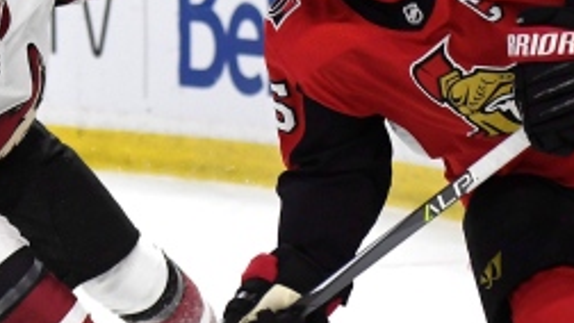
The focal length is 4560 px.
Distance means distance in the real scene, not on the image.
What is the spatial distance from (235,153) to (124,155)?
1.93 feet

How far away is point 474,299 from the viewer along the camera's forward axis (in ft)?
33.8

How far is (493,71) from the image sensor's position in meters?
5.67

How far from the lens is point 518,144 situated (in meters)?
5.64

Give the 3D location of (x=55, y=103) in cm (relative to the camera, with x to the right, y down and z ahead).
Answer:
(-74, -19, 1466)

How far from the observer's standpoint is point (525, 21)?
5505mm

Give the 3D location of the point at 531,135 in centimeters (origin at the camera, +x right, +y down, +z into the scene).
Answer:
(29, -3, 543)

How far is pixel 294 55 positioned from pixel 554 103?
0.45 meters

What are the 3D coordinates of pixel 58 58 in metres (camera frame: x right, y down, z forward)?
(-0.73, -0.33, 14.65)

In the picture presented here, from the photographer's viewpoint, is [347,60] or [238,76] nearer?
[347,60]

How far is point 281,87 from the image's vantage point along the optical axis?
19.0 feet

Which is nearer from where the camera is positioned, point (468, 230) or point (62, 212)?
point (468, 230)

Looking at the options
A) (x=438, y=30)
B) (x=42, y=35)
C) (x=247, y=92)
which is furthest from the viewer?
(x=247, y=92)

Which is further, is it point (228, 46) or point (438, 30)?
point (228, 46)

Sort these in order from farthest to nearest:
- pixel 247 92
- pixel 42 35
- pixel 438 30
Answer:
1. pixel 247 92
2. pixel 42 35
3. pixel 438 30

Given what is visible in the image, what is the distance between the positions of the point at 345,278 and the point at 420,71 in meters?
0.29

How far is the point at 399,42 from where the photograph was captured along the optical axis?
18.4 ft

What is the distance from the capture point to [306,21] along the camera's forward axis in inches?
224

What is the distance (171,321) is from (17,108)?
74cm

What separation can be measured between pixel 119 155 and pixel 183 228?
2107 mm

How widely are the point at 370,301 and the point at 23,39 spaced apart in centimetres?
283

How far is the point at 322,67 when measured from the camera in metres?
5.66

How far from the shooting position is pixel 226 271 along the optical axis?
440 inches
